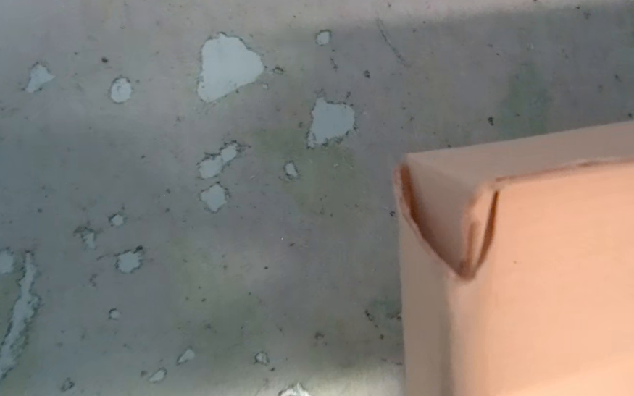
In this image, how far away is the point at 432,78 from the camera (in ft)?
0.512

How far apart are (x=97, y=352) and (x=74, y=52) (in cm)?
8.5

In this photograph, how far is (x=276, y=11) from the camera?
0.514 feet

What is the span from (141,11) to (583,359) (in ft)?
0.549

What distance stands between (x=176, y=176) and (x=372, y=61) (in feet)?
0.229

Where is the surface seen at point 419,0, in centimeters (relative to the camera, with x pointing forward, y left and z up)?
(15.6, -3.4, 6.1)

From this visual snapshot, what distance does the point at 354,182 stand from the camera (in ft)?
0.514

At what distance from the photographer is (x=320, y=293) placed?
0.516ft

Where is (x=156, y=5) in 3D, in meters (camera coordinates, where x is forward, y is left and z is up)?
(0.157, 0.048, 0.056)

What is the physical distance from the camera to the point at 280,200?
0.157 metres

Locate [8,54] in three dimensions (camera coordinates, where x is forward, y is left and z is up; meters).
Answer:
(0.158, 0.090, 0.040)

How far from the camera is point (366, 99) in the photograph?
15.6 cm

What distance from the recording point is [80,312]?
0.159 m

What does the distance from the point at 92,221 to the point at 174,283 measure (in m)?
0.030

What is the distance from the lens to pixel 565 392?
0.464 ft

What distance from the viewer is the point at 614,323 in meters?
0.136

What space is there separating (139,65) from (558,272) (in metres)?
0.137

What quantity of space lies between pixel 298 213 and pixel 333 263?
1.8cm
